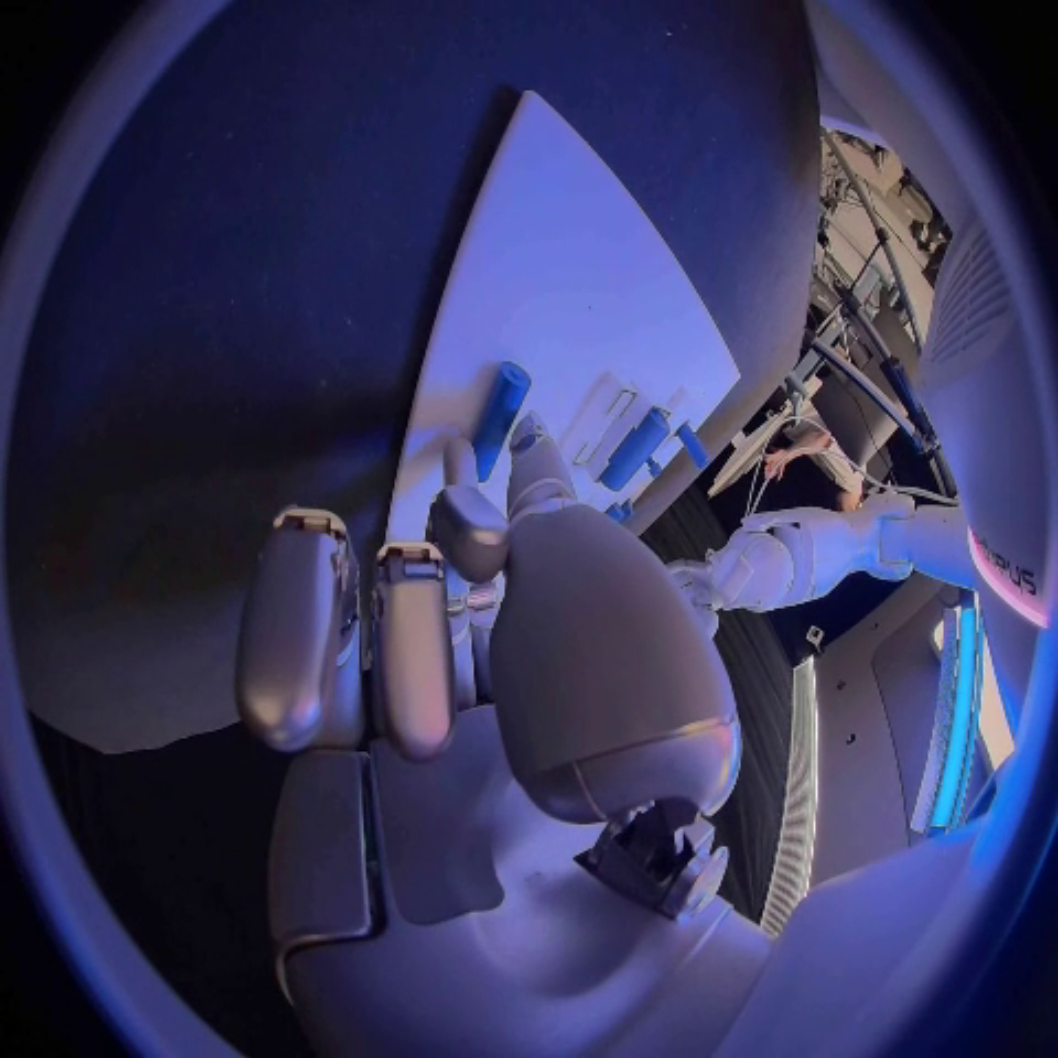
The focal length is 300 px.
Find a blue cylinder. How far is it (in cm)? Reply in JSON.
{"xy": [651, 430], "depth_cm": 18.9}
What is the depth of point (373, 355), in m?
0.089
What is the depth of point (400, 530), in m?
0.164
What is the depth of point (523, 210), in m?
0.074
